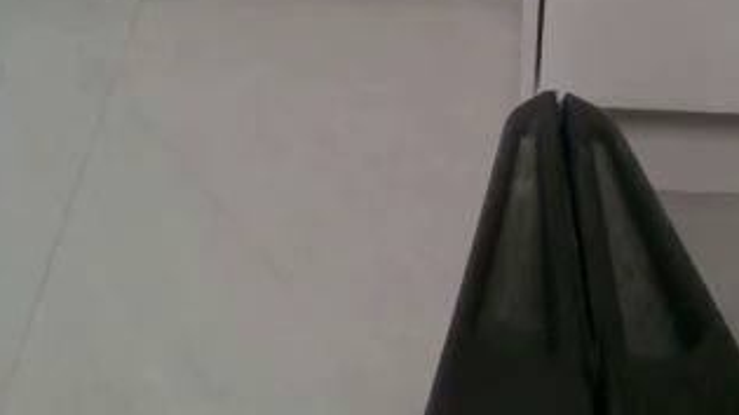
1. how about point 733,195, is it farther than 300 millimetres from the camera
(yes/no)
Yes
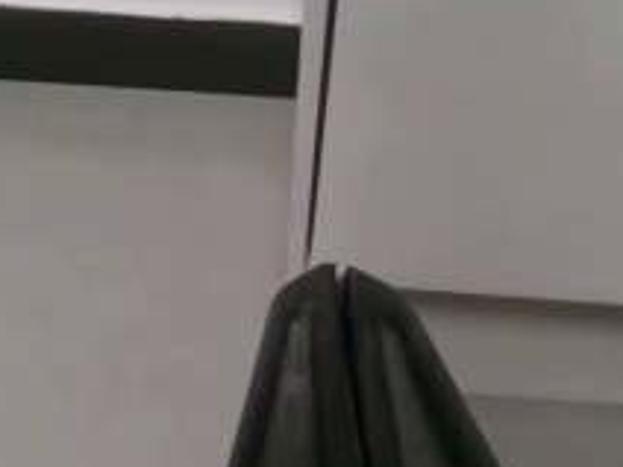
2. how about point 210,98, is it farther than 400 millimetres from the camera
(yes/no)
Yes
